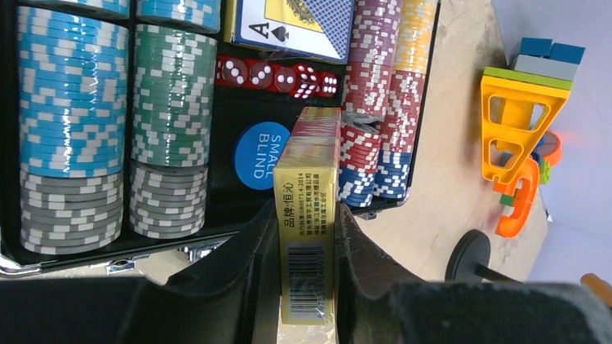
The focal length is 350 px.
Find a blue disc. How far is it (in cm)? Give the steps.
Position in the image: (262, 140)
Edges: (247, 186), (269, 122)
Span in pixels = √((269 − 247)² + (186 − 122)²) = 68 px
Physical span ≈ 4.7 cm
Depth = focal length × physical span ÷ span in pixels = 350 × 4.7 ÷ 68 = 24.2 cm
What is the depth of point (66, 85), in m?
0.141
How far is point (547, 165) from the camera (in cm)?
58.5
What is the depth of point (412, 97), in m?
0.291
